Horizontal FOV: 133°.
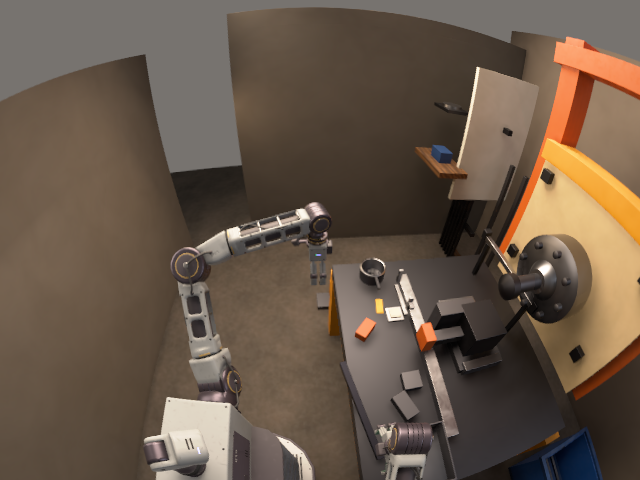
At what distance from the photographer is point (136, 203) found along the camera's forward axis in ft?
6.062

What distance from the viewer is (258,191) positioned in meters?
2.717

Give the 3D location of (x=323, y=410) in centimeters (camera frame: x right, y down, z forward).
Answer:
(2.5, 123.0, 172.7)

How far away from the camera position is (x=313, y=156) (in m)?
2.521

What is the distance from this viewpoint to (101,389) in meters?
1.155

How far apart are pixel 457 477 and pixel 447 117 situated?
2774 mm

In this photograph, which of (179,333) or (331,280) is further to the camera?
(179,333)

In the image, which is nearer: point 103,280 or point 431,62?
point 103,280

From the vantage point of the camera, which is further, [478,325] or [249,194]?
[249,194]

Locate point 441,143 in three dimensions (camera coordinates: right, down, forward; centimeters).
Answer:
(123.1, -97.8, 248.9)

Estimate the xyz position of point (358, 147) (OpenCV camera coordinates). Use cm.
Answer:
(36.4, -87.5, 249.0)

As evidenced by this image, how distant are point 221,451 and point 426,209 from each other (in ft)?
10.020

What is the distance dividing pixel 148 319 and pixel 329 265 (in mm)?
1836

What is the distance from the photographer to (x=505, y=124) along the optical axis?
5.985ft

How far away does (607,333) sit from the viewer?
0.741m

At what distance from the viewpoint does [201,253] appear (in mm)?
699

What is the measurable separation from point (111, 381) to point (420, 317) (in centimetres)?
198.3

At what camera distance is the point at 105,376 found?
1.231 m

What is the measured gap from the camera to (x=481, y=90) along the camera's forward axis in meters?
1.647

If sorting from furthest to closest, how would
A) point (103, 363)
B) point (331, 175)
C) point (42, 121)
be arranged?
1. point (331, 175)
2. point (103, 363)
3. point (42, 121)

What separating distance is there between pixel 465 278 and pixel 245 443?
1.598 meters

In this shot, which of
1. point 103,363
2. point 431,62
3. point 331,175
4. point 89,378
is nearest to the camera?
point 89,378

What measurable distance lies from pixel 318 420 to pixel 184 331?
1399 mm
